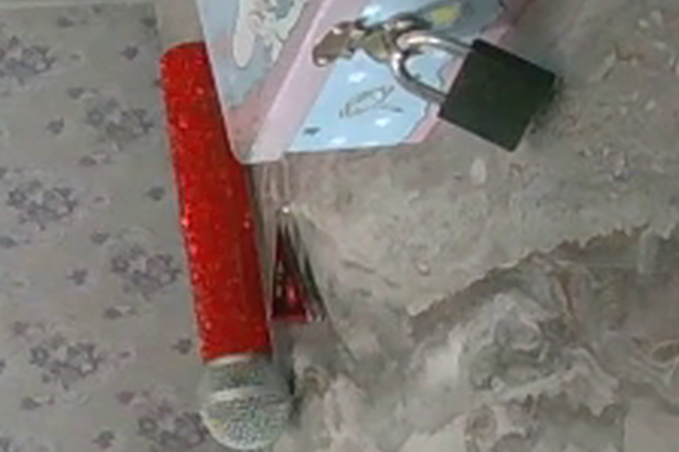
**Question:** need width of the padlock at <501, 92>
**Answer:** Roughly 29 mm

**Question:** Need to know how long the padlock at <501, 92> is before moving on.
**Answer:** Roughly 53 mm

